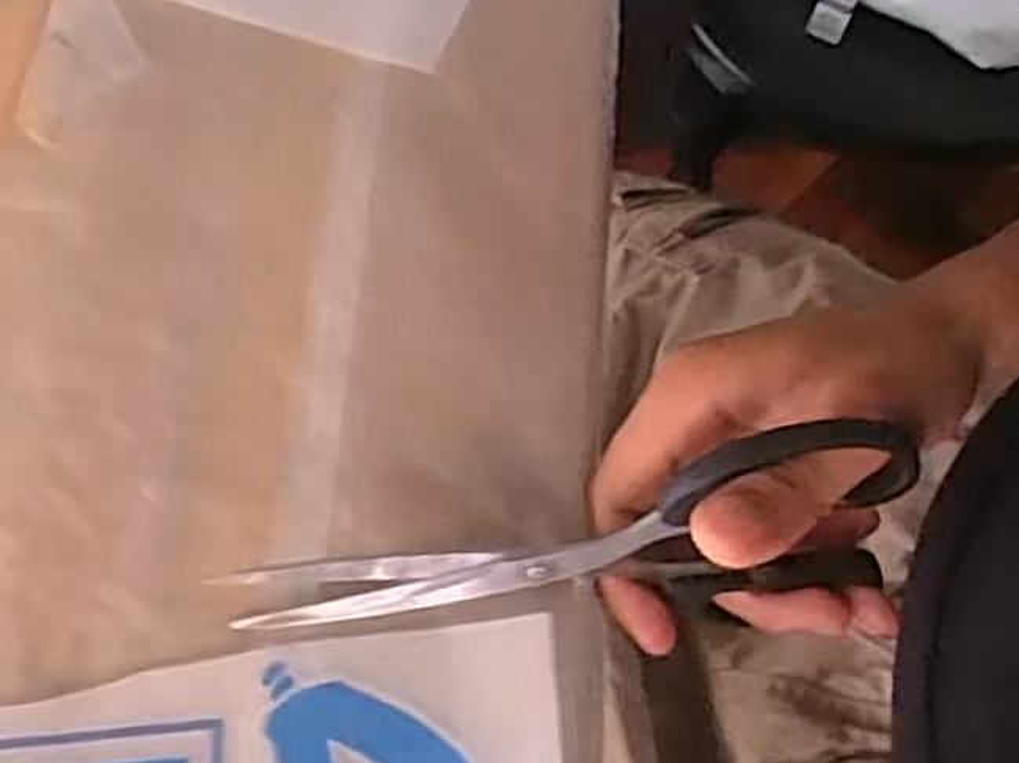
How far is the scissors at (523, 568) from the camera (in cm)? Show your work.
Opposite edges: (229, 627), (920, 442)
Real size across the line of sight ≈ 19.6 cm
Apparent size = √((920 − 229)² + (627 − 442)²) = 715 px
Focal length ≈ 1150 px
Distance from the camera = focal length × real size / apparent size = 1150 × 19.6 / 715 = 31.5 cm
